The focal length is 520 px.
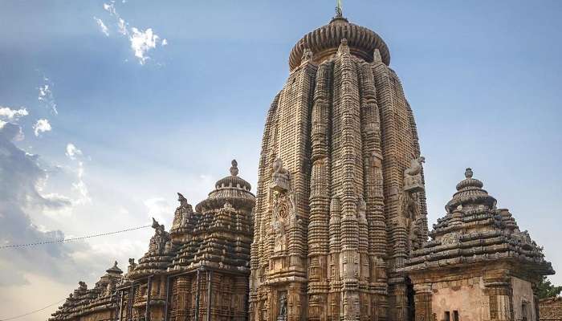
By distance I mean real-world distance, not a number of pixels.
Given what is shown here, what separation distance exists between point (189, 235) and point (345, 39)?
1540cm

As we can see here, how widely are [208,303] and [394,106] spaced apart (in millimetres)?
14172

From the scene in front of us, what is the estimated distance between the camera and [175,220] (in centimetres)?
3409

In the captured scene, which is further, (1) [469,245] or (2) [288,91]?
(2) [288,91]

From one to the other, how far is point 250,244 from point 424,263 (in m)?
13.6

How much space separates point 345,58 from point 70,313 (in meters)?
34.4

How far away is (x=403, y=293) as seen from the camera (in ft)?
74.1

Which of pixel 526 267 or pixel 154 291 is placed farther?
pixel 154 291

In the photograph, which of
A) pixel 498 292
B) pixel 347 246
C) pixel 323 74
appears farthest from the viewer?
pixel 323 74

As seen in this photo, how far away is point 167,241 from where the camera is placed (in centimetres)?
3238

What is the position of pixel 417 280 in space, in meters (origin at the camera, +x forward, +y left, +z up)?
(20.80, -5.49, -4.82)

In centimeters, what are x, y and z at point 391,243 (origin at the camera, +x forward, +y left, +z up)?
(2398, -511, -385)

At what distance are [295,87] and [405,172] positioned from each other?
7.52 metres

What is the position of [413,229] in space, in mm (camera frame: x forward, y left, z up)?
(24625, -6277, -3301)

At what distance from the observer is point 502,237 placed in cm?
1862

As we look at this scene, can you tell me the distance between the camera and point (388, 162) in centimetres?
2573

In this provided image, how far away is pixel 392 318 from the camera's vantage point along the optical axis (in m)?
22.6

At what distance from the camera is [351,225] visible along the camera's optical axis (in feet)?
74.6

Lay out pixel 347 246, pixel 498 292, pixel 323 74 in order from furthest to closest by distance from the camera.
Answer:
1. pixel 323 74
2. pixel 347 246
3. pixel 498 292

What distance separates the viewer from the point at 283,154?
26.8 meters

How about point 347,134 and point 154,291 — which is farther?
point 154,291

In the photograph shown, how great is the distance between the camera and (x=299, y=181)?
2528 cm

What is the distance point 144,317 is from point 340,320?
13924 mm
